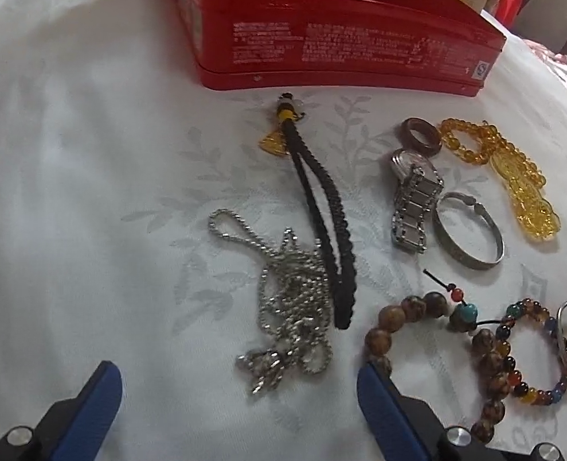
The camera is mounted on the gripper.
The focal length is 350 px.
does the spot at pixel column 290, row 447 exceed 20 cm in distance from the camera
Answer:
No.
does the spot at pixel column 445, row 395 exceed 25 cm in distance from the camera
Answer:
No.
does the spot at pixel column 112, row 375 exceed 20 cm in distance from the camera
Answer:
No.
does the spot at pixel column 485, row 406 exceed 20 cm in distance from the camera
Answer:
No.
